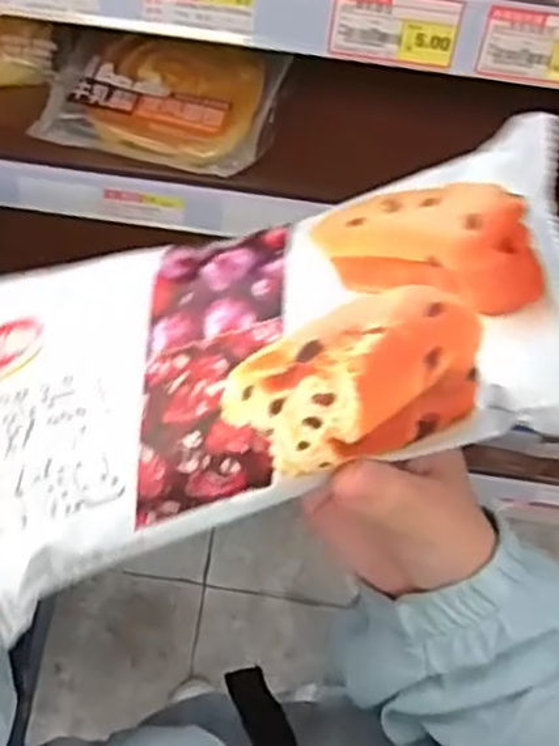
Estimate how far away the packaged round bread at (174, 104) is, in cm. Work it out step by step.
Endpoints: (55, 73), (274, 119)
Actual size ≈ 17.6 cm
Size in the image = √((274 - 55)² + (119 - 73)²) = 224 px
Focal length ≈ 850 px
Depth = focal length × actual size / size in the image = 850 × 17.6 / 224 = 66.8 cm
